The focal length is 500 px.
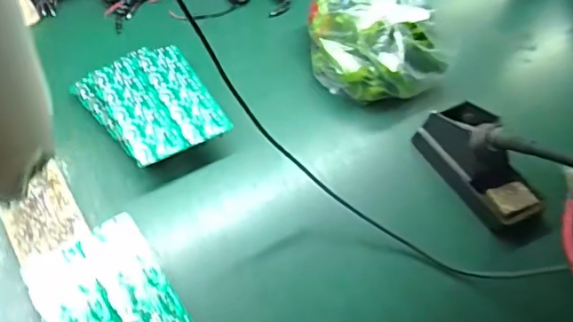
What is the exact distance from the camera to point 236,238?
589 millimetres

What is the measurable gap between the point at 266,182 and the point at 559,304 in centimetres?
33.9

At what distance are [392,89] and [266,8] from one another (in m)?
0.253

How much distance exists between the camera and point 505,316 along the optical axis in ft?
1.936

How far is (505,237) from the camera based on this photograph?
2.068ft

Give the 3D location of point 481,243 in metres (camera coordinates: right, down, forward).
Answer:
(0.214, 0.092, 0.628)

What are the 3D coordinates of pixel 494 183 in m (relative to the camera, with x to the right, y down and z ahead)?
(0.232, 0.023, 0.638)

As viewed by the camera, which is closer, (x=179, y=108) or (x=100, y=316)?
(x=100, y=316)

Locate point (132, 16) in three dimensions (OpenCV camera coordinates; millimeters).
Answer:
(-248, -233, 764)

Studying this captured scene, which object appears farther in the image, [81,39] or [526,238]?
[81,39]

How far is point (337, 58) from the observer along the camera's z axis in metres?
0.690

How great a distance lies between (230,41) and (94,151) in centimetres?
27.3

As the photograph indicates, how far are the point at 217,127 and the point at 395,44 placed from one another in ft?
0.867

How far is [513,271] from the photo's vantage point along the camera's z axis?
0.610 m

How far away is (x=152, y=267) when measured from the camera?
526 mm

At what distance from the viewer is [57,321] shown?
47.6 centimetres

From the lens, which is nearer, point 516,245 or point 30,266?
point 30,266

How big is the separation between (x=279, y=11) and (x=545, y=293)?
51.9 cm

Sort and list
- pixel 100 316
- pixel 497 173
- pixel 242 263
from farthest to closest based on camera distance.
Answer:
pixel 497 173 → pixel 242 263 → pixel 100 316

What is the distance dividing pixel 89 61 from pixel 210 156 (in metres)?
0.264

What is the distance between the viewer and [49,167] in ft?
1.867

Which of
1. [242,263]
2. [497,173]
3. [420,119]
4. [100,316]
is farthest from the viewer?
[420,119]

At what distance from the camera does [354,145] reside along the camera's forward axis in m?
0.685
